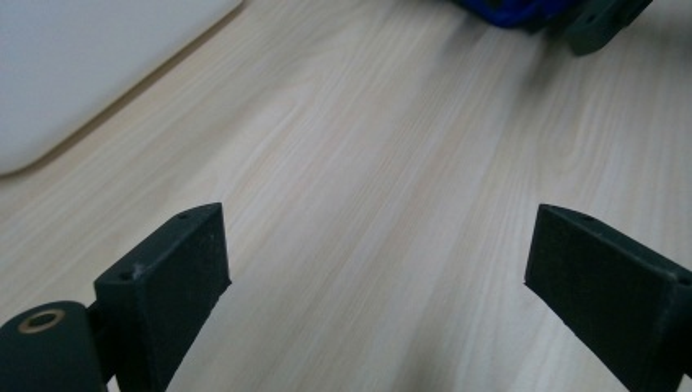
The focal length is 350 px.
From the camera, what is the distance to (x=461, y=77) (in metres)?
0.242

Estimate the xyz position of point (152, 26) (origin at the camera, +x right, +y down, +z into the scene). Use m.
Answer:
(-0.123, -0.108, 0.225)

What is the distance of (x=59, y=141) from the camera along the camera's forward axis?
204 mm

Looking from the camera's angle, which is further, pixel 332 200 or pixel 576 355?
pixel 332 200

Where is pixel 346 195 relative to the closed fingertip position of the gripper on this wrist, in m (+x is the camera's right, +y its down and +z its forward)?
(-0.009, -0.007, 0.077)

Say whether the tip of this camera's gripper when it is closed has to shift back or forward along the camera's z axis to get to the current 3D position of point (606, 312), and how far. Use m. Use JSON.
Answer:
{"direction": "back", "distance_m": 0.038}

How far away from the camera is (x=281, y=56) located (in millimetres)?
261

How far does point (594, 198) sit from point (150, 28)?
0.280m

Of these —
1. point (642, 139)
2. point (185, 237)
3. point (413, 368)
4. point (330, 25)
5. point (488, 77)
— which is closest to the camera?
point (185, 237)

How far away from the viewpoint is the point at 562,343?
0.470ft

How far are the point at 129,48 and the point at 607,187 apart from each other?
0.288m

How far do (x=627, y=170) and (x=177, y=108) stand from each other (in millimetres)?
272

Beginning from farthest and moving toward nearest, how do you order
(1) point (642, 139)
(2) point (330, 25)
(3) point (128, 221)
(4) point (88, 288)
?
(2) point (330, 25) > (1) point (642, 139) > (3) point (128, 221) > (4) point (88, 288)

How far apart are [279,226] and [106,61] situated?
0.147 meters

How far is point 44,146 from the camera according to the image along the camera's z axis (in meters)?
0.198

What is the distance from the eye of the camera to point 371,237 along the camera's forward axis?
0.572 feet

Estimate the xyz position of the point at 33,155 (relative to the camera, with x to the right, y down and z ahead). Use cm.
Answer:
(-17.4, -2.2, 19.6)

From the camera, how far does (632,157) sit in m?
0.198

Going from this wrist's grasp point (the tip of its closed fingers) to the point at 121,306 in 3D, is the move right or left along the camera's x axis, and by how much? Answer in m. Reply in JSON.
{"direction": "left", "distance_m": 0.049}

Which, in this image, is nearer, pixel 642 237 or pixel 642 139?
pixel 642 237

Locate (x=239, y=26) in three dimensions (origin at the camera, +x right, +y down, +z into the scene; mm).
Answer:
(-85, -137, 285)

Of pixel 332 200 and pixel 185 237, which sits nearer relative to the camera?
pixel 185 237

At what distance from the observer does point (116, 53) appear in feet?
0.692

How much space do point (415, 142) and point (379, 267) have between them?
82mm

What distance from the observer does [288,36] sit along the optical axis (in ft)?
0.904

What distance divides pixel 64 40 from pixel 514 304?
0.258 metres

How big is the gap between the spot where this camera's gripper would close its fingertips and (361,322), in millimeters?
62
